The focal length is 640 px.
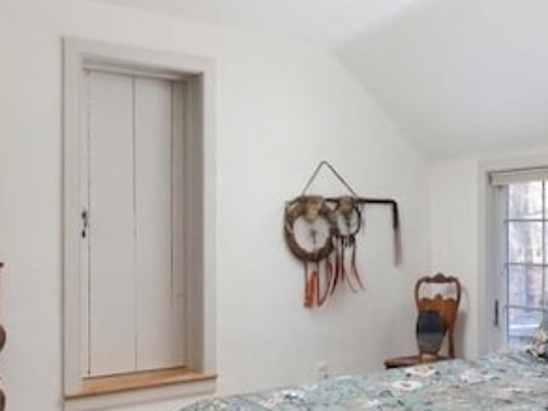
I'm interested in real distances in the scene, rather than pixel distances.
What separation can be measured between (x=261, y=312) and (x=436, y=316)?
1.16m

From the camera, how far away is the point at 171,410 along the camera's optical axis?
365 cm

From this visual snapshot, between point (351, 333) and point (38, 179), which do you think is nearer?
point (38, 179)

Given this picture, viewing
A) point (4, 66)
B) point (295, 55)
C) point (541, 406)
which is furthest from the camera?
point (295, 55)

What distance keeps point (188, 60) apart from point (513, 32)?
1.78 meters

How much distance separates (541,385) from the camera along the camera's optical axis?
2.57 metres

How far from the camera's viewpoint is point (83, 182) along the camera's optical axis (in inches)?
140

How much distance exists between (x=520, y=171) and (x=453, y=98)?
656 millimetres

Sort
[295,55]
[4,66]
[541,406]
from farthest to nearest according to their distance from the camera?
1. [295,55]
2. [4,66]
3. [541,406]

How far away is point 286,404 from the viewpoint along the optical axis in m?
2.40

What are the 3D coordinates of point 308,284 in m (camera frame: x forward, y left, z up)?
(4.06, -0.23, -0.50)

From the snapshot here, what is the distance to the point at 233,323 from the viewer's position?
12.5 ft

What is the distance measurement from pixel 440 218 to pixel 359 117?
3.12ft

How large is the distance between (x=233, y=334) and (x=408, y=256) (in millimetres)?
1433

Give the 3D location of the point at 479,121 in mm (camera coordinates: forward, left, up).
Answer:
(3904, -1295, 534)

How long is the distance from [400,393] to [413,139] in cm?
242

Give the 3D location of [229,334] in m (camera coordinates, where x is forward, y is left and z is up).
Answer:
(3.81, 0.25, -0.76)

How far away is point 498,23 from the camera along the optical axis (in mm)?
3124

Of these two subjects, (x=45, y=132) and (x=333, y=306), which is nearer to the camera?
(x=45, y=132)

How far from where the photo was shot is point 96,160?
374cm

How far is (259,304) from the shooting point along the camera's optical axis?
391cm

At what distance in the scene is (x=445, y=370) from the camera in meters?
2.90
